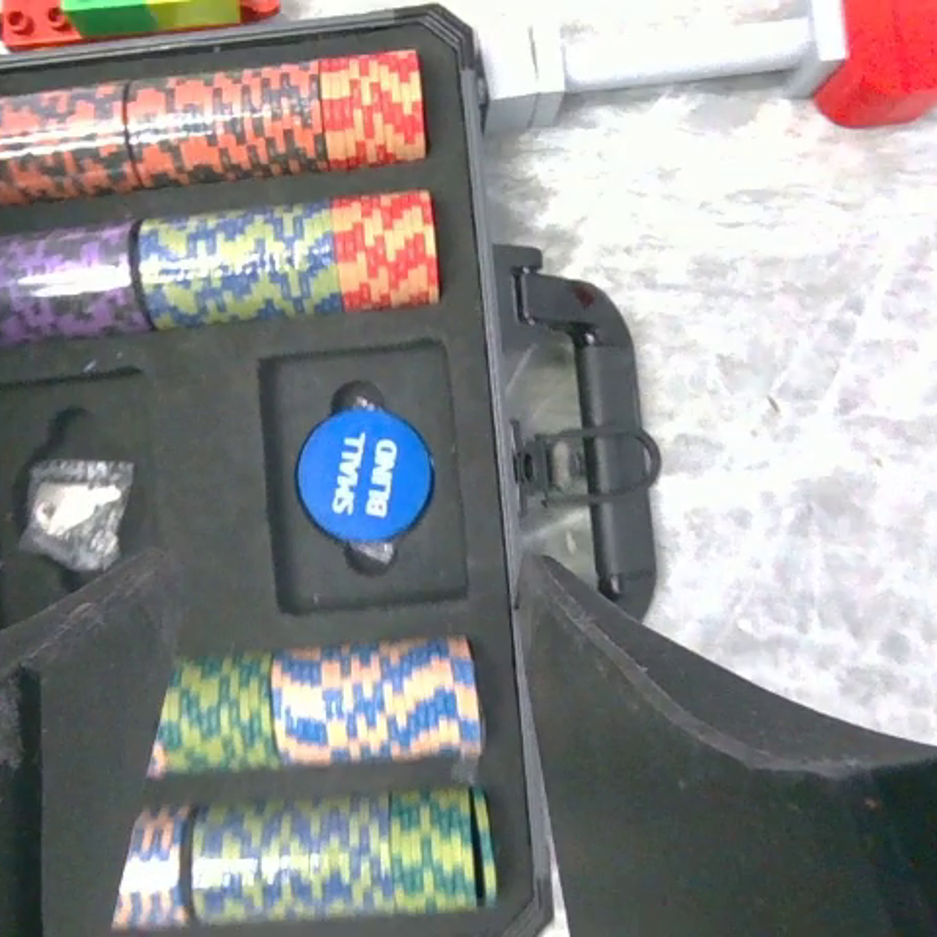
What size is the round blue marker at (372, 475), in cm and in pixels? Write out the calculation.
Real span ≈ 4.9 cm
Endpoints: (297, 475), (432, 475)
Span in the image = 432 − 297 = 135 px
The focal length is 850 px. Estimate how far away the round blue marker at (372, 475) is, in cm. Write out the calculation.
Depth = focal length × real span / span in the image = 850 × 4.9 / 135 = 30.9 cm
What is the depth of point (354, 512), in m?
0.31
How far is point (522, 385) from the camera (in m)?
0.35
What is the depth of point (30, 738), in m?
0.09
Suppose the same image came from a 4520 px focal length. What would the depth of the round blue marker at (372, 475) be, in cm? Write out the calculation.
Depth = focal length × real span / span in the image = 4520 × 4.9 / 135 = 164.1 cm
